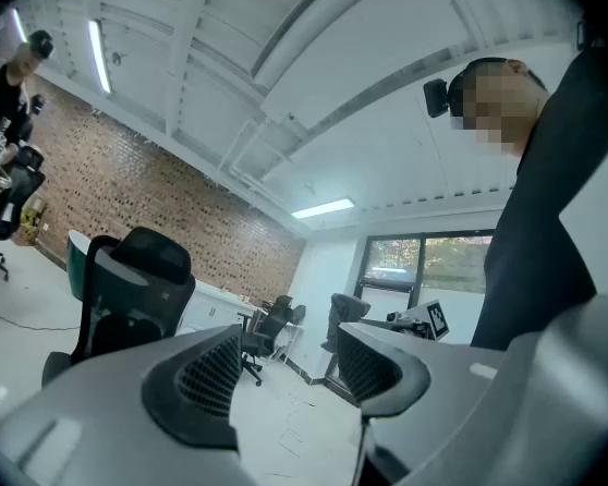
z offset pixel (359,268) from pixel (426,251) (feet): 2.0
pixel (315,102) range from camera (feet): 3.9
distance camera to pixel (223,219) (feet): 9.2
range pixel (315,102) to pixel (426,251) (feet): 8.3
camera range to pixel (345,226) (feet): 10.8
pixel (344,256) range from camera (feet): 9.9
